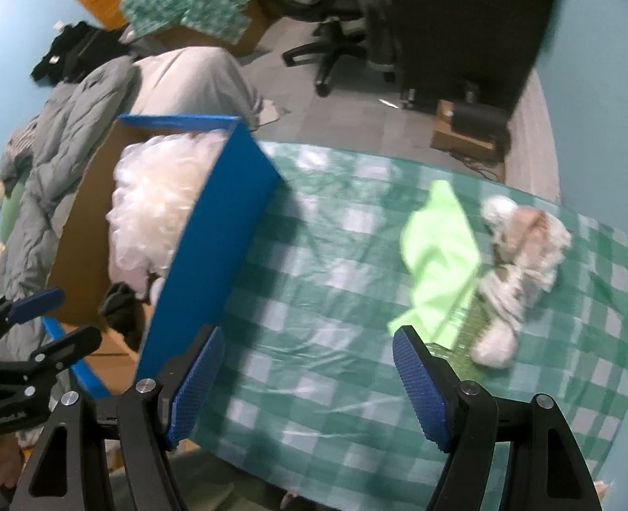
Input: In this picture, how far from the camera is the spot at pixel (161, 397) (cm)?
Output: About 6.9 cm.
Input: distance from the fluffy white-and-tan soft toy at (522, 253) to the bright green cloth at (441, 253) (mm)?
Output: About 81 mm.
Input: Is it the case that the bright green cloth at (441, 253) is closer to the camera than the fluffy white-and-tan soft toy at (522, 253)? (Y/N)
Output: N.
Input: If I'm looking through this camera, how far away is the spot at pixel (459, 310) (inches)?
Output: About 9.2 in.
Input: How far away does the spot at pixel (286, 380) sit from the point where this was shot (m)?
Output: About 0.273 m.
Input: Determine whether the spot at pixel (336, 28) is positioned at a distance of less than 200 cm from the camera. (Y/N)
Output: Y.
